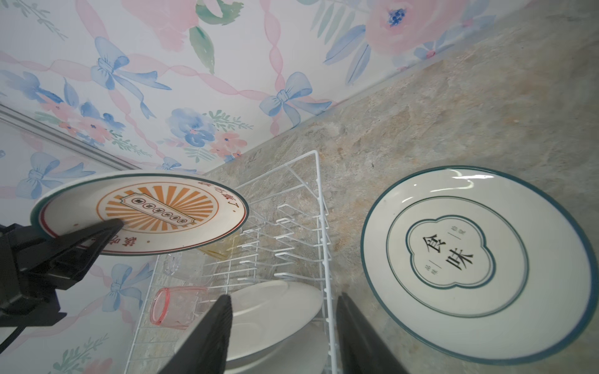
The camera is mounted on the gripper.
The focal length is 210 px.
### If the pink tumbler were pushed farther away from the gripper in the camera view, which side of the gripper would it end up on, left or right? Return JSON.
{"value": "left"}

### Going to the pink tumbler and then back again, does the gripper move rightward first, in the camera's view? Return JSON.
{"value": "no"}

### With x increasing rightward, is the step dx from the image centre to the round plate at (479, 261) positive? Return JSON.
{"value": "yes"}

